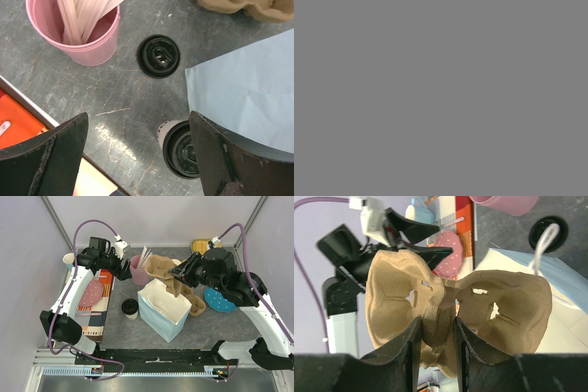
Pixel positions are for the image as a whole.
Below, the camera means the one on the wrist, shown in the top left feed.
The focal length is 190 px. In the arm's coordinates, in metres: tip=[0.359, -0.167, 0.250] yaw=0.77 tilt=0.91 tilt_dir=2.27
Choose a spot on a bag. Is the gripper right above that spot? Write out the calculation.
Bag: pixel (245, 91)
Where the gripper would land: (129, 104)
Gap right in the picture ≈ 0.127 m
Gap up in the picture ≈ 0.020 m
Picture right, in the arm's axes = (cos(yaw), sin(yaw)) = (cos(0.77), sin(0.77)) = (0.718, 0.696)
Picture up, in the arm's axes = (-sin(yaw), cos(yaw)) = (-0.696, 0.718)
Move = gap right · picture right + gap up · picture up = 0.127 · (0.718, 0.696) + 0.020 · (-0.696, 0.718) = (0.077, 0.103) m
New position = tip + move = (0.359, -0.167) + (0.077, 0.103) = (0.436, -0.064) m
Distance to move = √(0.077² + 0.103²) = 0.129 m
Lined up (within 0.02 m)? 0.129 ≥ 0.02, so no
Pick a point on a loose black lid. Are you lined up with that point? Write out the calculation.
Loose black lid: pixel (158, 55)
Where the gripper would land: (129, 104)
Gap right in the picture ≈ 0.059 m
Gap up in the picture ≈ 0.095 m
Picture right, in the arm's axes = (cos(yaw), sin(yaw)) = (cos(0.77), sin(0.77)) = (0.718, 0.696)
Picture up, in the arm's axes = (-sin(yaw), cos(yaw)) = (-0.696, 0.718)
Move = gap right · picture right + gap up · picture up = 0.059 · (0.718, 0.696) + 0.095 · (-0.696, 0.718) = (-0.024, 0.109) m
New position = tip + move = (0.359, -0.167) + (-0.024, 0.109) = (0.335, -0.058) m
Distance to move = √((-0.024)² + 0.109²) = 0.112 m
Lined up (within 0.02 m)? 0.112 ≥ 0.02, so no
